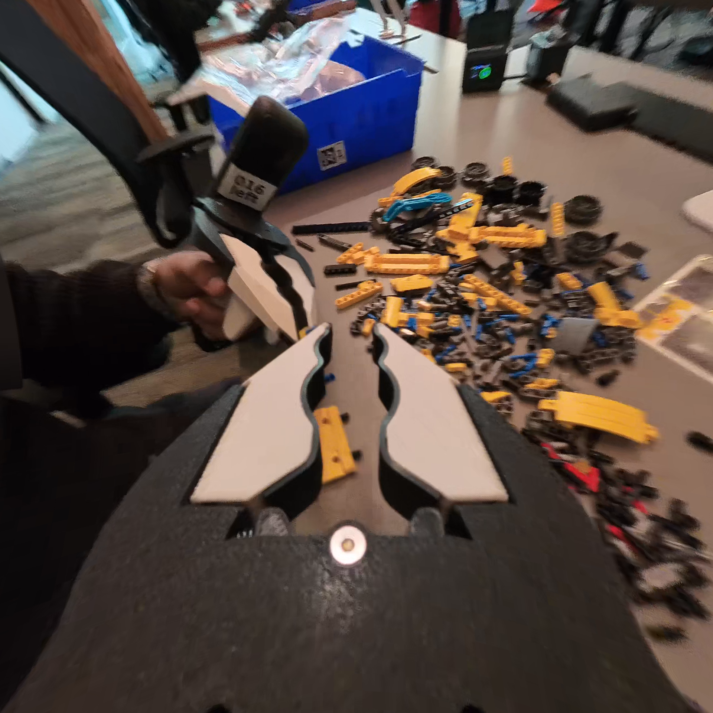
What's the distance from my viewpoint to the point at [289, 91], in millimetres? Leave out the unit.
394
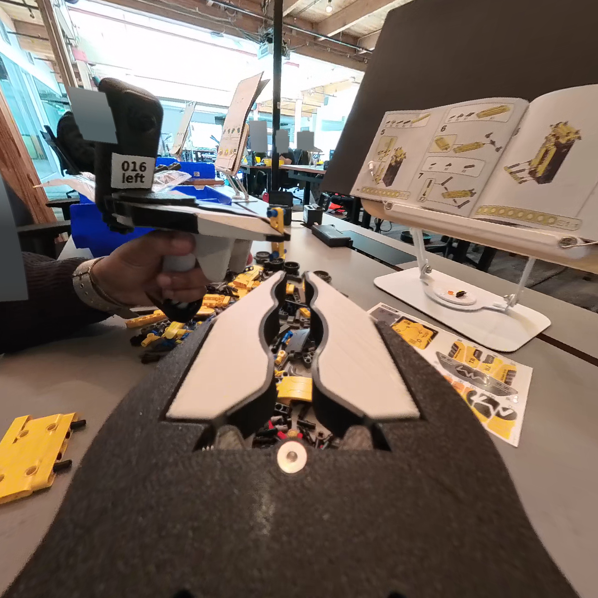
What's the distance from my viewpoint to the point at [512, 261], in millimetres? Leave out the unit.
2789
